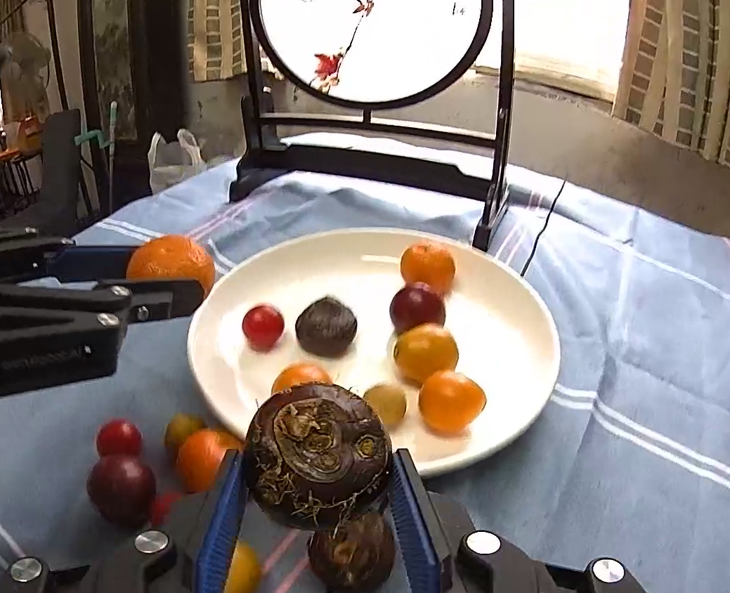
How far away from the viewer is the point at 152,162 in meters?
1.26

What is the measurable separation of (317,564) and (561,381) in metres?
0.21

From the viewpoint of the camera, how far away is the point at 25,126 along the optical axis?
81.07 inches

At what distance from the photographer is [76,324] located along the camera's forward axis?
0.10 m

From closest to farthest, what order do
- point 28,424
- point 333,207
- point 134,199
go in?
1. point 28,424
2. point 333,207
3. point 134,199

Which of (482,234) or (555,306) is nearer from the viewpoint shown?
(555,306)

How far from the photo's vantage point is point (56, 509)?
0.18 metres

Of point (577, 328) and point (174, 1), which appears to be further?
point (174, 1)

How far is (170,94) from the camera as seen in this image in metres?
1.43

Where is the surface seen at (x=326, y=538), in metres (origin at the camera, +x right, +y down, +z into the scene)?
(-0.016, 0.111, 0.176)

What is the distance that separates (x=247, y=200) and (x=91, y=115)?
165.5cm

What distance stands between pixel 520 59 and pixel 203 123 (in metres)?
1.22

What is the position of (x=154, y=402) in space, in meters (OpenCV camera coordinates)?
(-0.143, 0.070, 0.263)

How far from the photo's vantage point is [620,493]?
21.0 centimetres

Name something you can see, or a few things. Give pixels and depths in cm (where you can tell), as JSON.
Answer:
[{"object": "brown water chestnut", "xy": [317, 456]}, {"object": "blue striped tablecloth", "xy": [631, 365], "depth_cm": 30.6}]

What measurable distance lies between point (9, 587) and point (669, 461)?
1.090ft

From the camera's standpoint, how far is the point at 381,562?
16.6 centimetres

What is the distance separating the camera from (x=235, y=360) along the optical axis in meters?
0.29
